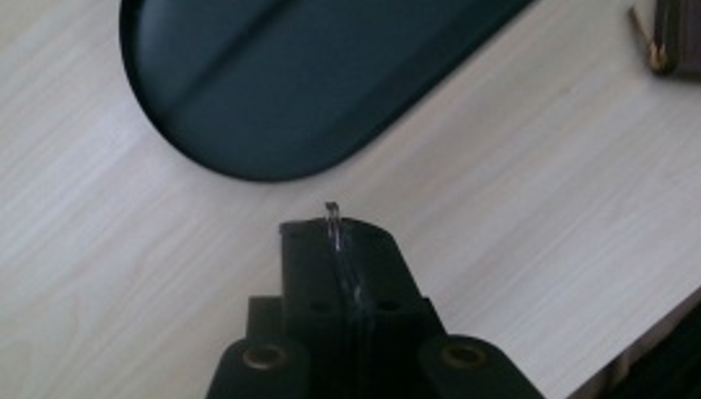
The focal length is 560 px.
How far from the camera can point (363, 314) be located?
0.266ft

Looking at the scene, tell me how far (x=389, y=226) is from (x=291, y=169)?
0.067 m

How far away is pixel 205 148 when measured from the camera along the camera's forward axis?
312 millimetres

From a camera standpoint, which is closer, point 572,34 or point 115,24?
point 115,24

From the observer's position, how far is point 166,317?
0.318 m

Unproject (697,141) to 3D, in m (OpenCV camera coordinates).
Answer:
(0.203, -0.034, 0.361)

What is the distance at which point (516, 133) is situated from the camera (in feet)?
1.123

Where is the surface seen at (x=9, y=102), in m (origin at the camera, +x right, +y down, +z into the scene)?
(-0.189, -0.054, 0.293)

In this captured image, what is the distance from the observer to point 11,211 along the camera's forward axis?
11.72 inches

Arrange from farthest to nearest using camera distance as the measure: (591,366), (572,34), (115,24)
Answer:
(591,366)
(572,34)
(115,24)

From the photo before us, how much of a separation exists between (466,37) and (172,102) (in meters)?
0.169

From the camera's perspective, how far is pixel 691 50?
0.327 meters

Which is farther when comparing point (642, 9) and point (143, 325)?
point (642, 9)

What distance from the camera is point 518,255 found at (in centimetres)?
35.0

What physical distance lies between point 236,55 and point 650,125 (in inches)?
9.64

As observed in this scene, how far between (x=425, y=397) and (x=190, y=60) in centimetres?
27.5

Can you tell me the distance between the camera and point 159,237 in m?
0.313

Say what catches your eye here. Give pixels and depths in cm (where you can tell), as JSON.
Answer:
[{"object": "tray", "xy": [340, 37], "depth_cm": 31.9}, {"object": "thin metal key ring", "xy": [332, 216]}]
